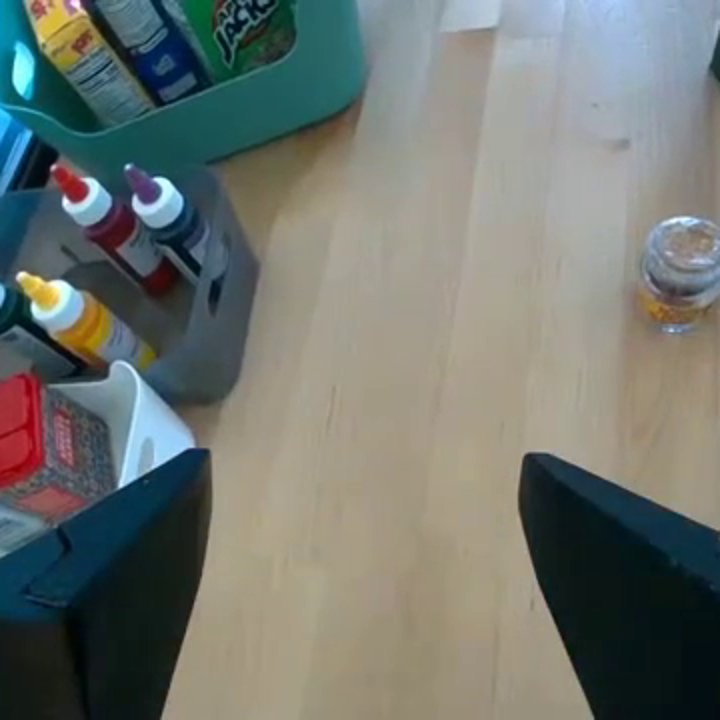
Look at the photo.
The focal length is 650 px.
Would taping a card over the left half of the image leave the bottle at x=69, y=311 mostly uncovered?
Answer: No
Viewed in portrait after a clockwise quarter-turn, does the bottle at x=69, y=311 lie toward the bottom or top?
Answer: Top
